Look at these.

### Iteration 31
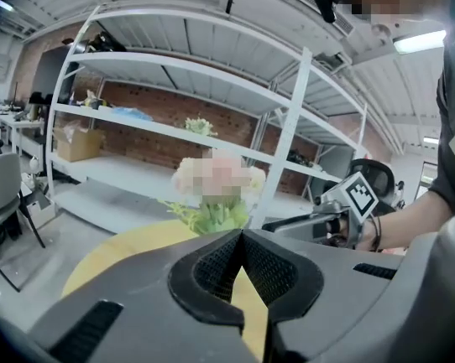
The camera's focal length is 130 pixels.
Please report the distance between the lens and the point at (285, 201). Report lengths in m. about 1.354 m
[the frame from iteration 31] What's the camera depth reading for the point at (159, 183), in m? about 0.924 m

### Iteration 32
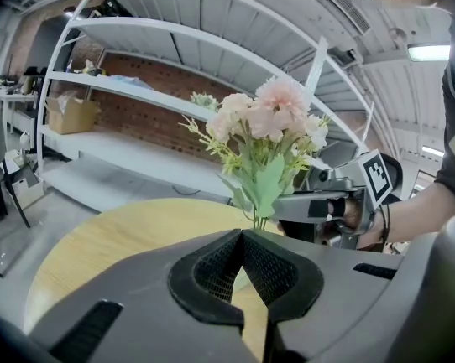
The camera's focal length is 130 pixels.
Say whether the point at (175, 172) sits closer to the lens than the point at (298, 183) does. yes
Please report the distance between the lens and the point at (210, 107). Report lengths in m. about 0.758 m
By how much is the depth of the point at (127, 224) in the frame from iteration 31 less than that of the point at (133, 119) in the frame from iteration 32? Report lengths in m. 0.161 m

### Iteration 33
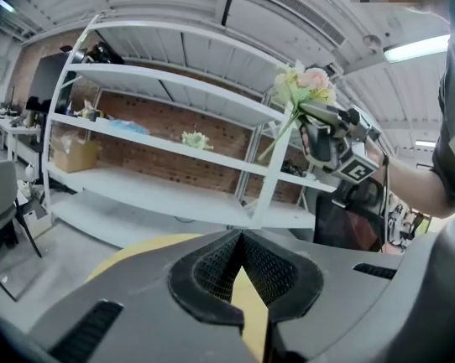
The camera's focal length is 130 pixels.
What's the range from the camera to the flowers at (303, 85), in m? about 0.187 m
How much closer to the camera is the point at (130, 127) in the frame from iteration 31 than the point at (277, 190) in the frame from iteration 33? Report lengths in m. 0.541 m
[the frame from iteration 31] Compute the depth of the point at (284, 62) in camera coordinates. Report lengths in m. about 0.747 m
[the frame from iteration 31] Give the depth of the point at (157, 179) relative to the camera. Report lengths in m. about 0.983 m
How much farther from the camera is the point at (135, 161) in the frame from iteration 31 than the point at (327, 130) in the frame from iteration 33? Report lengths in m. 1.021 m
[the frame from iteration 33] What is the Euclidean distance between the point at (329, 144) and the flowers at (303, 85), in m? about 0.132 m
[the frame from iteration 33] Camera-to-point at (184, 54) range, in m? about 0.840 m
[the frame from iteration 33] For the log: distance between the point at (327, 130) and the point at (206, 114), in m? about 1.350 m
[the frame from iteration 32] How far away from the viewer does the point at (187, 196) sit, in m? about 1.328 m
